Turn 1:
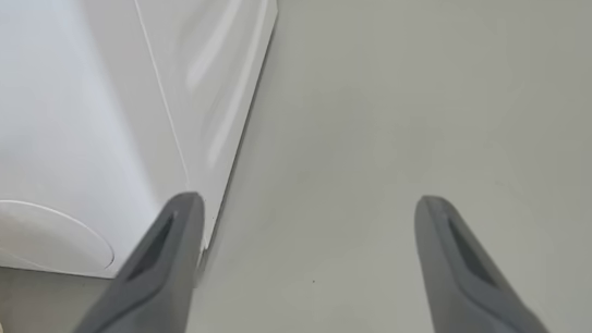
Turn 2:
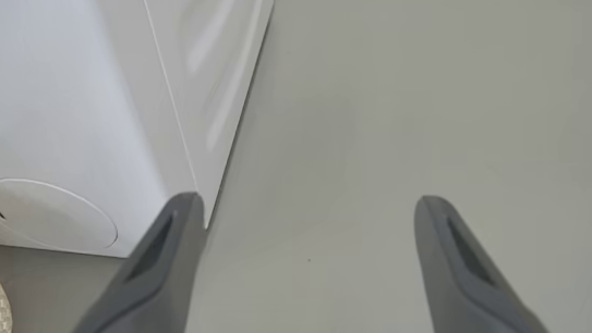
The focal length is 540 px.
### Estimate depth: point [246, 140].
Roughly 51.6 cm.

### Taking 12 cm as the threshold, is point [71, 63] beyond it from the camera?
Yes.

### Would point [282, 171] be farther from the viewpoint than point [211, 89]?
Yes.

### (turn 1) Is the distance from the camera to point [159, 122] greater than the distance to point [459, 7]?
No.

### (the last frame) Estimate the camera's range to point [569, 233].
43.6 cm from the camera.

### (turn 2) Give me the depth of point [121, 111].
Depth: 28.8 cm.

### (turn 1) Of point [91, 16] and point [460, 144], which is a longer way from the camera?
Point [460, 144] is further.

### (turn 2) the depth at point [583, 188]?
It's 46.0 cm away.

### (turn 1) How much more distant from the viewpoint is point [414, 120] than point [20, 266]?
It's 11.1 cm deeper.

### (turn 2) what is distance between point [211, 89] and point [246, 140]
It comes to 10.8 cm.

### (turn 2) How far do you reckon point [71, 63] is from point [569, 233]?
It comes to 38.8 cm.

